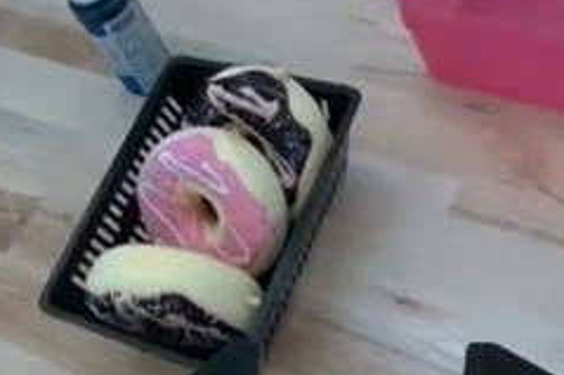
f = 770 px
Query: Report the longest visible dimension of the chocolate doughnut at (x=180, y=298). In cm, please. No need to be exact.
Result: around 8 centimeters
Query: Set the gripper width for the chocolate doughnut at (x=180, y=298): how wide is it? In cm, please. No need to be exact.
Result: around 4 centimeters
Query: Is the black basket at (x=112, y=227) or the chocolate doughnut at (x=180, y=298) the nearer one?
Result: the chocolate doughnut
